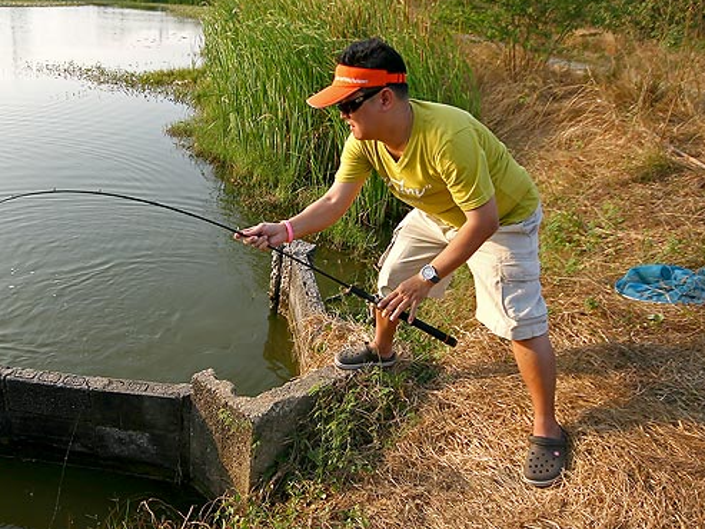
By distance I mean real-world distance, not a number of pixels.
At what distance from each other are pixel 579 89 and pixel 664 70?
0.97 meters

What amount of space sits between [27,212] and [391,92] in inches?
227

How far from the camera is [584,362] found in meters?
3.47

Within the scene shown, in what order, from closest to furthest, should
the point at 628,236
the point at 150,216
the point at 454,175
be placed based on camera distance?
the point at 454,175, the point at 628,236, the point at 150,216

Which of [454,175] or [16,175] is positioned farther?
[16,175]

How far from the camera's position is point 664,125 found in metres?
6.57

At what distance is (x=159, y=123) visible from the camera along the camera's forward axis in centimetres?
1121

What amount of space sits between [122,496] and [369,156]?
240 cm

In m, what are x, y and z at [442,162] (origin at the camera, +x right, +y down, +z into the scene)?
(0.33, -0.40, 2.51)

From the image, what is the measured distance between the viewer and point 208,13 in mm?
9693

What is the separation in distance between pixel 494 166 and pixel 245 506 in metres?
2.02

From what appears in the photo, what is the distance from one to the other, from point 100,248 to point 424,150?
4.64 m

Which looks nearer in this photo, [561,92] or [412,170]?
[412,170]

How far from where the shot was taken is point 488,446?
3.07 meters

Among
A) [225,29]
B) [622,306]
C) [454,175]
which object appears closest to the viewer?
[454,175]

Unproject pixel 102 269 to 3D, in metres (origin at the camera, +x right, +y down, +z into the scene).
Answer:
(-2.46, 0.05, 5.78)

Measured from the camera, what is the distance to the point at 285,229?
2953mm

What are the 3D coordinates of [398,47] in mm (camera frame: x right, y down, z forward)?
(468, -2389, 6953)

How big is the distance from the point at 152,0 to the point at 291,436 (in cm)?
4137

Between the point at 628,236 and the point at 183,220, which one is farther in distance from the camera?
the point at 183,220

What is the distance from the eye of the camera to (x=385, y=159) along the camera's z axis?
282cm

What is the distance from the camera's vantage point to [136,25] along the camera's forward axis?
2716 cm

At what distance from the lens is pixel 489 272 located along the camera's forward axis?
284 centimetres
